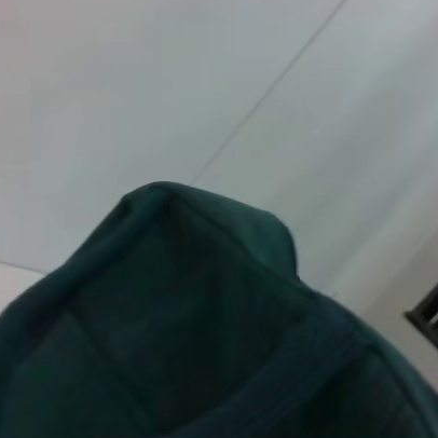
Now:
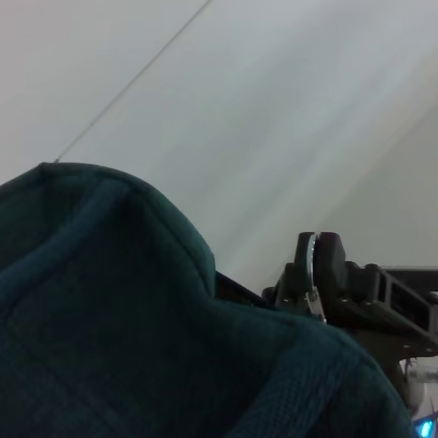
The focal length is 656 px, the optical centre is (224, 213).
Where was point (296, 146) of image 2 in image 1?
[414, 156]
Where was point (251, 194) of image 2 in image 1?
[370, 207]
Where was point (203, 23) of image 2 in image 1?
[319, 53]
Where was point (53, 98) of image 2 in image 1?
[185, 139]
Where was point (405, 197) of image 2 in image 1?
out of view
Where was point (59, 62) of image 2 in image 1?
[190, 106]
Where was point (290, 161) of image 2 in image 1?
[408, 171]
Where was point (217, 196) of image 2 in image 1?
[336, 212]
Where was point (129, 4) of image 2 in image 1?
[251, 47]
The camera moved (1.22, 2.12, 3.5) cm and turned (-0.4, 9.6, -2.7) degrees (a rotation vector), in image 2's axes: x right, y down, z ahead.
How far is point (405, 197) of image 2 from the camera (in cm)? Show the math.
Same point in image 1: out of view, so can't triangulate
Estimated depth ~ 170.7 cm
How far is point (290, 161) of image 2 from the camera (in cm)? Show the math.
Same point in image 1: (408, 171)
Lens distortion: small
Without the rotation = (408, 171) rotated by (0.4, -9.6, 2.7) degrees = (296, 174)
Disparity in y = 174 - 161 = 13 px
Pixels from centre = 174 - 213 = -39 px
Depth = (focal length * move down - pixels from centre * move ahead) / disparity = (656 * 2.12 - (-39) * 3.5) / 13 = (1390.72 - (-136.5)) / 13 = 1527.22 / 13 = 117.5 cm
